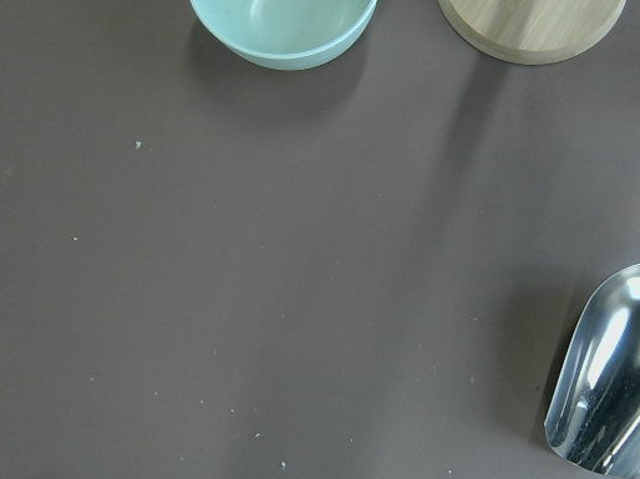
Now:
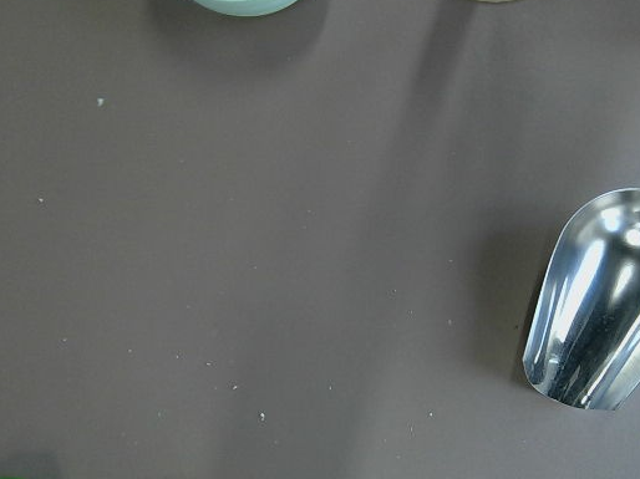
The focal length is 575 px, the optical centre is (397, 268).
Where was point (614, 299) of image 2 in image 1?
[637, 365]
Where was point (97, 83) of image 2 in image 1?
[137, 127]
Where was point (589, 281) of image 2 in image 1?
[613, 347]
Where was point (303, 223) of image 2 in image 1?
[331, 274]
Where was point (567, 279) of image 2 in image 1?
[591, 344]
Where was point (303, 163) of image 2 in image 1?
[334, 215]
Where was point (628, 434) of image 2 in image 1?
out of view
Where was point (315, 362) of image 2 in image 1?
[338, 413]
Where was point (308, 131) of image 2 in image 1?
[340, 183]
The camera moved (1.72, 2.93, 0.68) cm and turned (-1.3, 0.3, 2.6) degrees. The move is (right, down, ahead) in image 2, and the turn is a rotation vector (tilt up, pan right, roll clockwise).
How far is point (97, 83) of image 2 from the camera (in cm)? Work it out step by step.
Same point in image 1: (137, 127)
Lens distortion: small
Without the rotation = (137, 127) rotated by (1.3, -0.3, -2.6) degrees = (125, 125)
Disparity in y = 125 - 83 = 42 px
Pixels from centre = 125 - 268 = -143 px
Depth = (focal length × move down - pixels from centre × move ahead) / disparity = (575 × 2.93 - (-143) × 0.68) / 42 = (1684.75 - (-97.24)) / 42 = 1781.99 / 42 = 42.4 cm
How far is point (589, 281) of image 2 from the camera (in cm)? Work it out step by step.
Same point in image 1: (613, 347)
Lens distortion: small
Without the rotation = (613, 347) rotated by (1.3, -0.3, -2.6) degrees = (612, 324)
Disparity in y = 324 - 281 = 43 px
Pixels from centre = 324 - 268 = 56 px
Depth = (focal length × move down - pixels from centre × move ahead) / disparity = (575 × 2.93 - 56 × 0.68) / 43 = (1684.75 - 38.08) / 43 = 1646.67 / 43 = 38.3 cm
